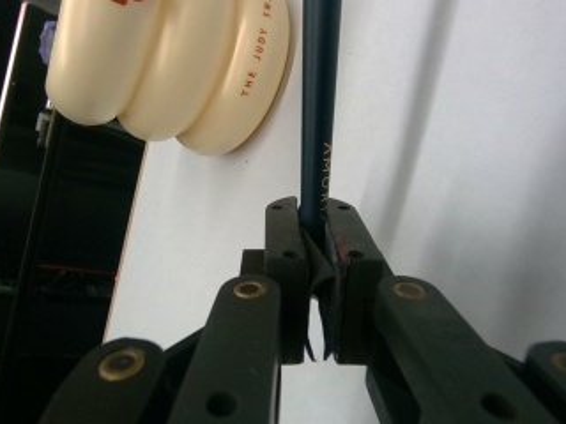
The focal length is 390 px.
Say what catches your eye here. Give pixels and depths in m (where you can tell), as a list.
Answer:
- dark stick [315,133]
- cream holder [168,73]: 0.161 m

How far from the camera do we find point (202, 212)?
0.813ft

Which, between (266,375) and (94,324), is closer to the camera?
(266,375)

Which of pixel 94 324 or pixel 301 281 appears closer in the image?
pixel 301 281

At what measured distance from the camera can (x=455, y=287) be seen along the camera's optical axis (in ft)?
0.34

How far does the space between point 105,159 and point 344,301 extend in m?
1.60

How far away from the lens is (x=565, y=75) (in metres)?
0.09

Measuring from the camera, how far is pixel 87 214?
1519 mm

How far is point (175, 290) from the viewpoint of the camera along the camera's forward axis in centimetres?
26.3

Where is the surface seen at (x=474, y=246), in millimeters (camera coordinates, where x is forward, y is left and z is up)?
(102, -50, -9)

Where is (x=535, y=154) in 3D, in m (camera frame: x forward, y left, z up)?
(0.094, -0.061, 0.014)

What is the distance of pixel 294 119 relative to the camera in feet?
0.59

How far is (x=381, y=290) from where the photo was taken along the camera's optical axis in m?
0.07

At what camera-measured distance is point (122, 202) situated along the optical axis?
1.52 meters

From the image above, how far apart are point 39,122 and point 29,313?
2.081ft

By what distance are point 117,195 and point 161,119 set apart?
1448 millimetres

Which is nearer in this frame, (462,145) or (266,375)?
(266,375)
